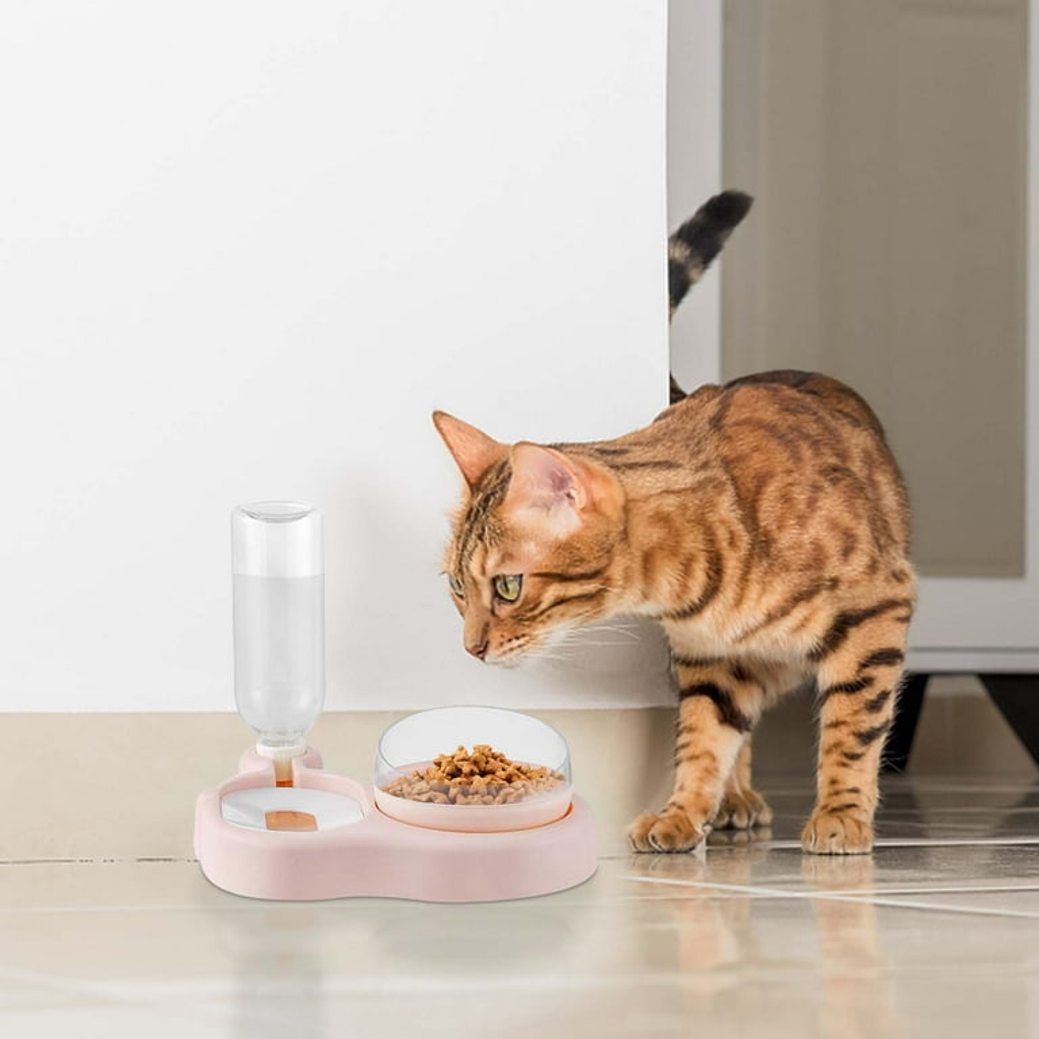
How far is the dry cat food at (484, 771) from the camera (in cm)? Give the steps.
Opposite edges: (387, 782), (563, 781)
Actual span ~ 12.9 cm
Apparent span = sqrt((563 - 387)**2 + (782 - 781)**2) = 176 px
Focal length ~ 2540 px
Depth = focal length * actual span / apparent span = 2540 * 12.9 / 176 = 186.2 cm
